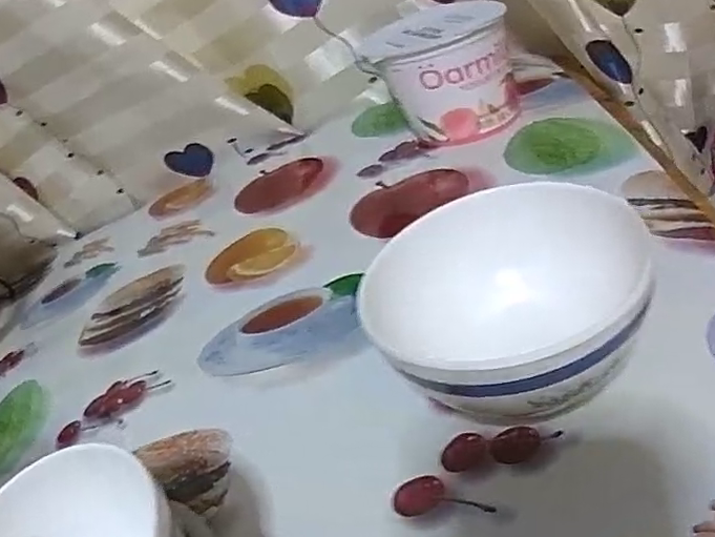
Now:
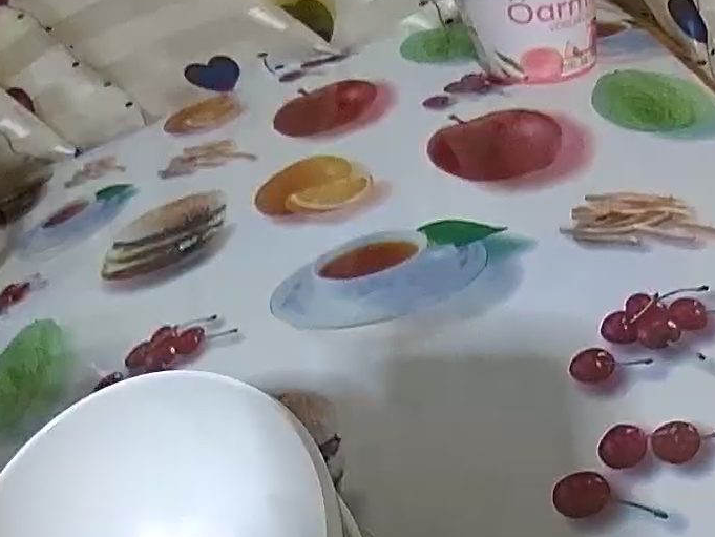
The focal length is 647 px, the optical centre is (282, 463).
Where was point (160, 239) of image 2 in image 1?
[127, 308]
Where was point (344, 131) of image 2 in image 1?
[289, 205]
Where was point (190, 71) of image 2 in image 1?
[169, 159]
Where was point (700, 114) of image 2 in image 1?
[602, 149]
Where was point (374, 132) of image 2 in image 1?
[312, 203]
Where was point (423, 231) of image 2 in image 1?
[330, 286]
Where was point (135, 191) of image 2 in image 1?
[118, 268]
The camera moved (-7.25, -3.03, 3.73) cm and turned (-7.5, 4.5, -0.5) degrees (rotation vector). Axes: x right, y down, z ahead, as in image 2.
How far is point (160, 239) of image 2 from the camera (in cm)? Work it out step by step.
Match in image 1: (127, 308)
Lens distortion: too large to triangulate
Estimated depth ≈ 41.4 cm
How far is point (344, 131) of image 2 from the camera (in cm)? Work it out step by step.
Match in image 1: (289, 205)
Lens distortion: too large to triangulate
Estimated depth ≈ 40.3 cm
